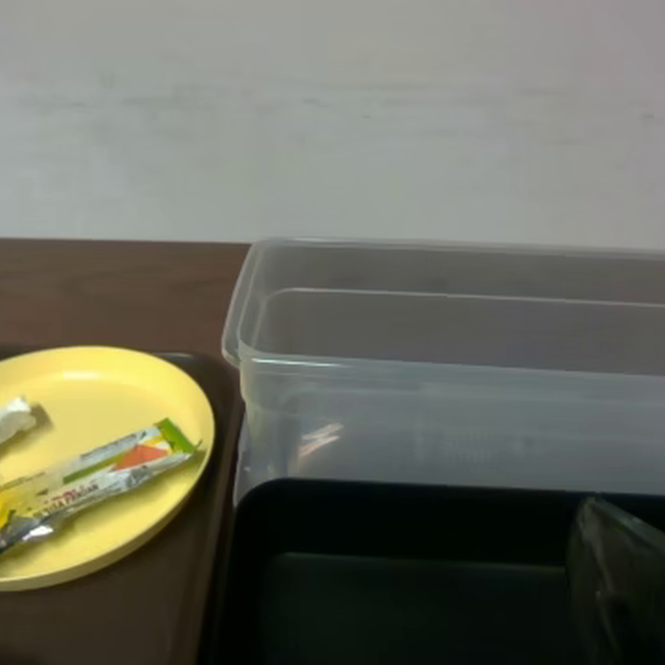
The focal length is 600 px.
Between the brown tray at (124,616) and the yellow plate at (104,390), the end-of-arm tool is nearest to the brown tray.
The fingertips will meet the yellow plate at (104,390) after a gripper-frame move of 10.7 cm to the left, 12.9 cm down and 26.9 cm forward.
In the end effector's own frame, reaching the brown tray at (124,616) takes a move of 6.3 cm to the left, 15.5 cm down and 11.6 cm forward.
